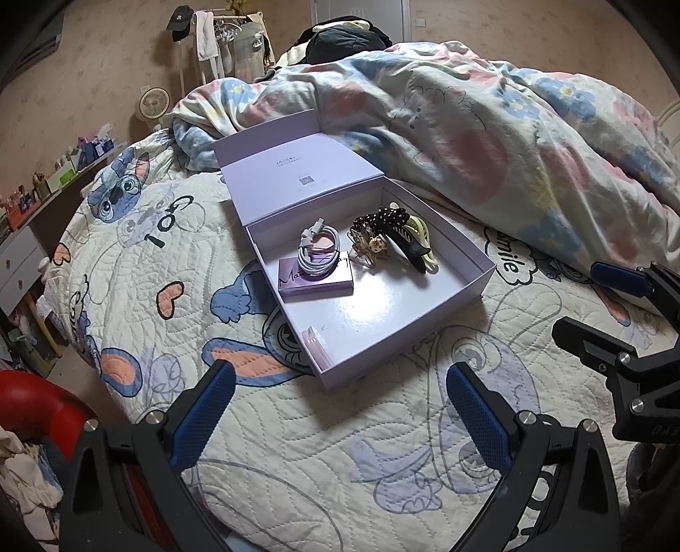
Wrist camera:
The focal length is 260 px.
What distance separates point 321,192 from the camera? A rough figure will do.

I'd estimate 0.35 m.

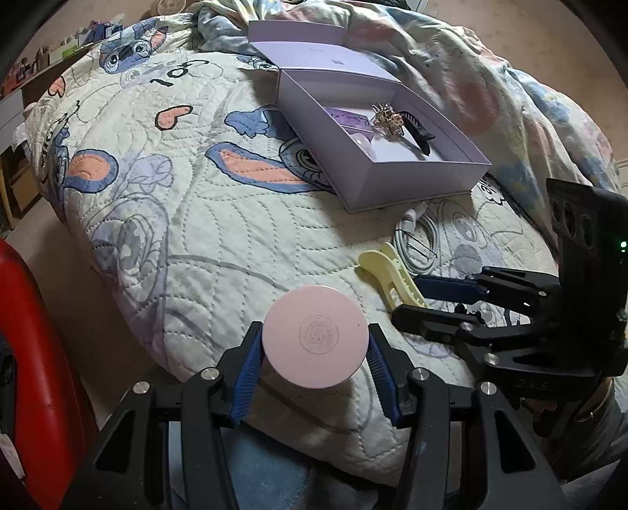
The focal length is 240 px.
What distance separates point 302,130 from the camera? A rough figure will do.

I'd estimate 0.24 m.

